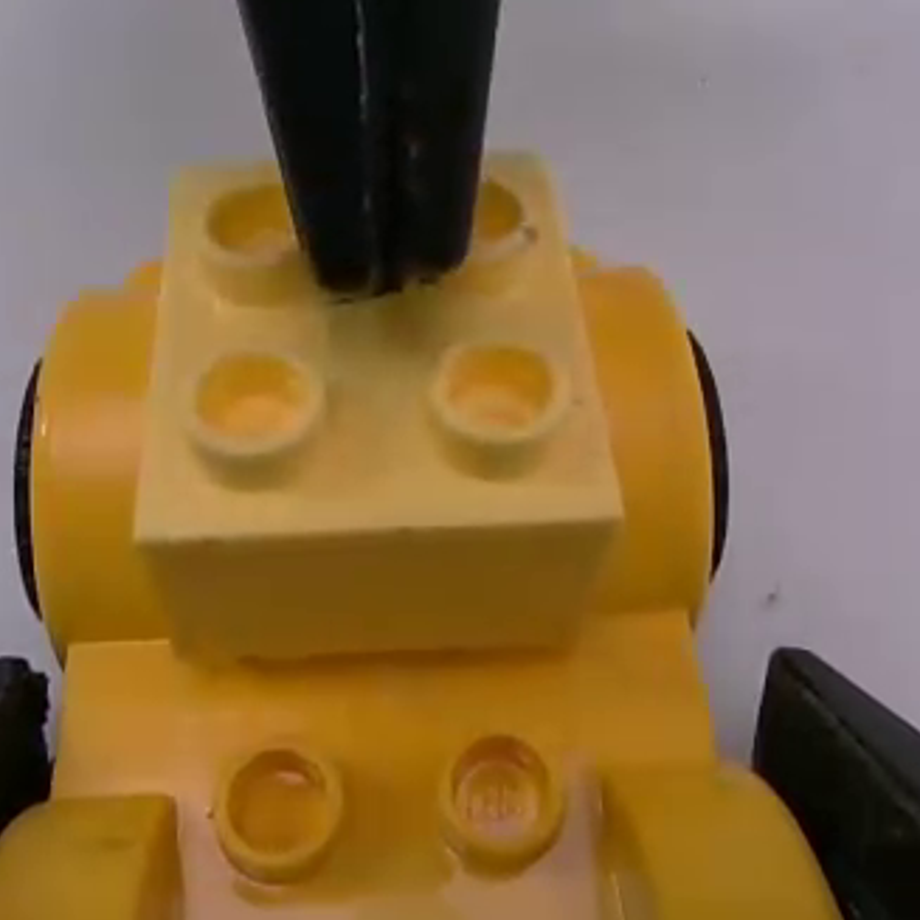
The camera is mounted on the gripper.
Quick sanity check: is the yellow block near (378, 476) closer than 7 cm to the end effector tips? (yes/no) yes
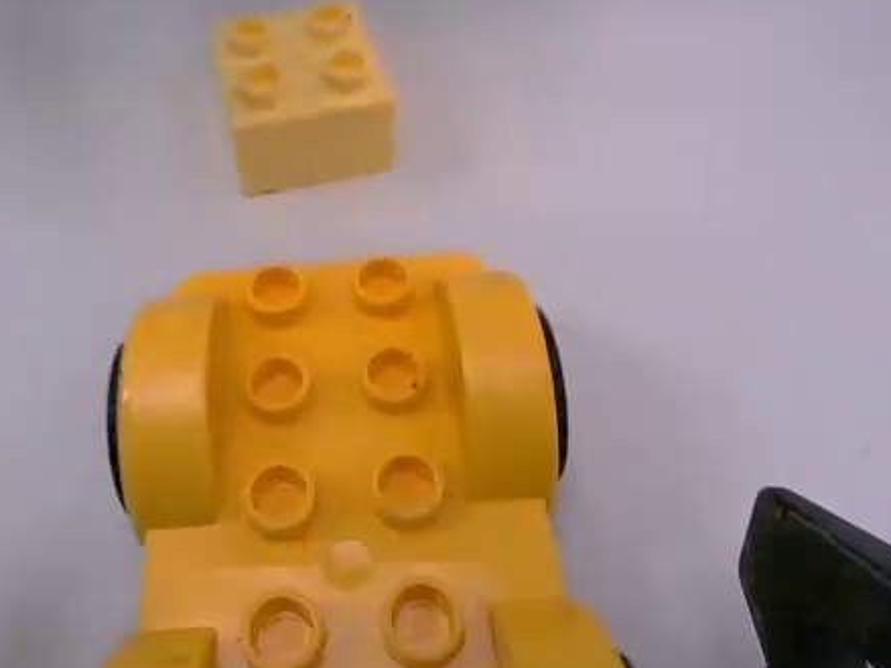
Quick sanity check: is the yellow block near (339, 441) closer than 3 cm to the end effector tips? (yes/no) yes
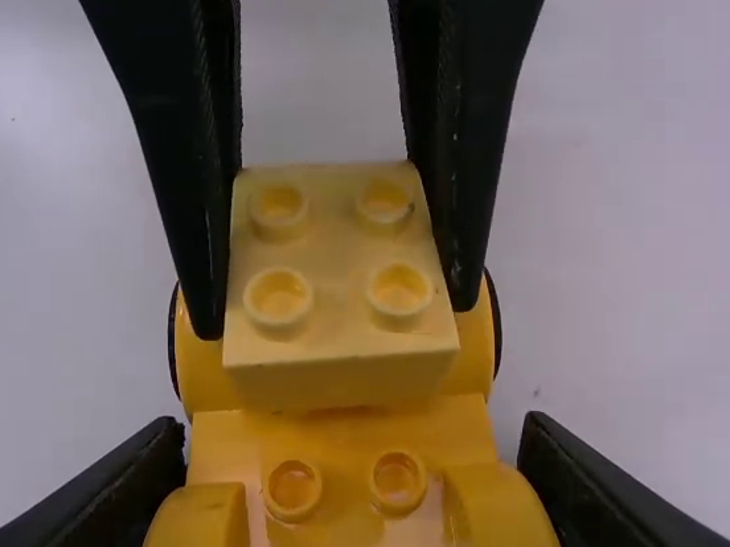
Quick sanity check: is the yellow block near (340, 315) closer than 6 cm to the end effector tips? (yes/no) yes
